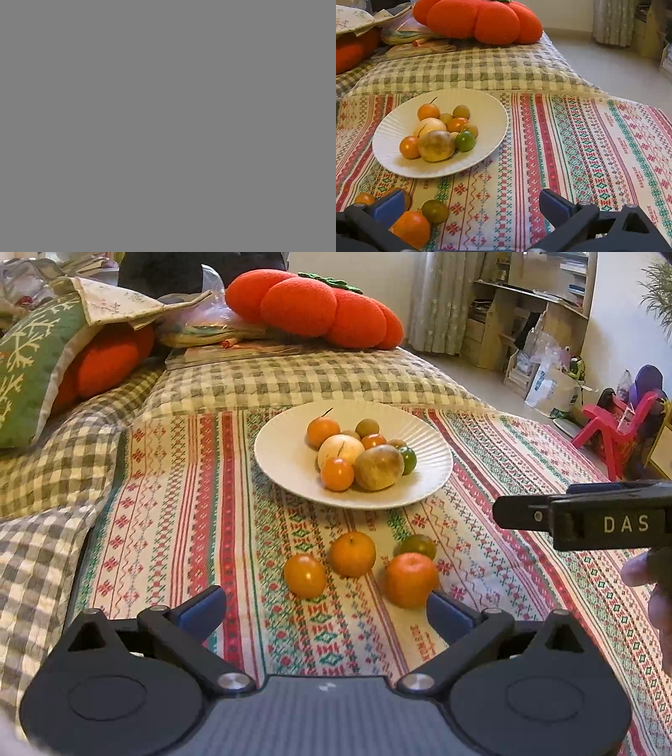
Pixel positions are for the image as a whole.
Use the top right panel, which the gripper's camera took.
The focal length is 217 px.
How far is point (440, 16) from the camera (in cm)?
45.6
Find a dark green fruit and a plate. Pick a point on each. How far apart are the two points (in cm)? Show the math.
Dark green fruit: at (435, 211), depth ≈ 24.0 cm
Plate: at (491, 115), depth ≈ 34.4 cm
Gap in the image plane ≈ 14.3 cm
Depth gap = 34.4 − 24.0 = 10.4 cm
Distance = √(gap in the image plane² + depth gap²) = √(14.3² + 10.4²) = 17.7 cm
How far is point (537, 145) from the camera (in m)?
0.33
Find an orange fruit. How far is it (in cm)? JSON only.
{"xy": [412, 227], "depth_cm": 21.2}
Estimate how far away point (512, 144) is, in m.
0.34
